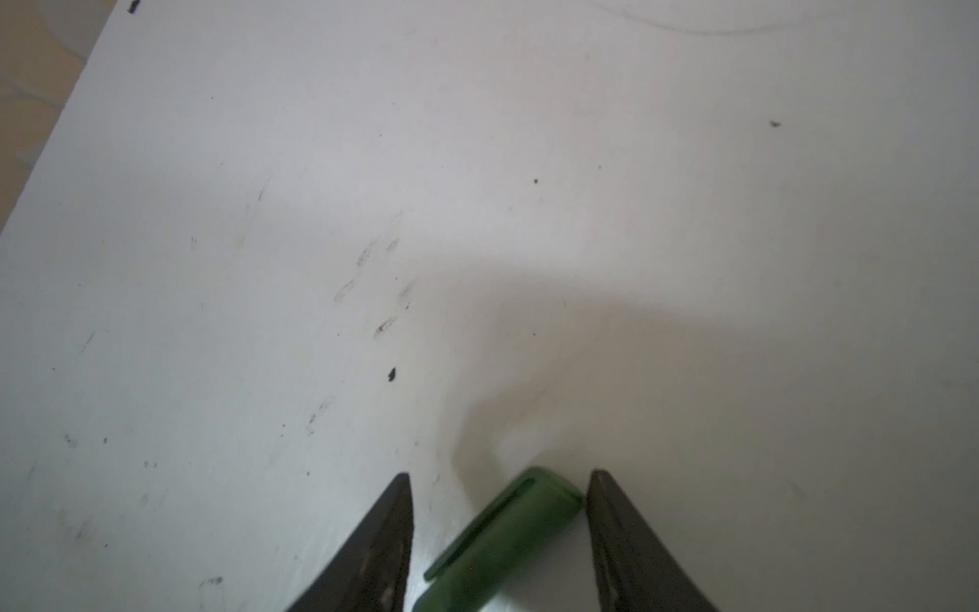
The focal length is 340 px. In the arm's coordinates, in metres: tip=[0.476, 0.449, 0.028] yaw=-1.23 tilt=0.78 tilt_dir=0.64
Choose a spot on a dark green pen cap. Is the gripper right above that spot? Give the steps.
Dark green pen cap: at (538, 502)
Spot straight below the gripper: (504, 486)
Error right in the image ~ 0.011 m
Error up in the image ~ -0.003 m
Image right, in the arm's axes = (cos(yaw), sin(yaw)) = (cos(-1.23), sin(-1.23)) = (0.334, -0.942)
Image up, in the arm's axes = (-sin(yaw), cos(yaw)) = (0.942, 0.334)
Move = error right * image right + error up * image up = 0.011 * (0.334, -0.942) + (-0.003) * (0.942, 0.334) = (0.001, -0.011) m
Target = tip + move = (0.476, 0.449) + (0.001, -0.011) = (0.477, 0.438) m
Length of the move = sqrt(0.001**2 + (-0.011)**2) = 0.011 m
Lined up (within 0.02 m)? 0.011 < 0.02, so yes
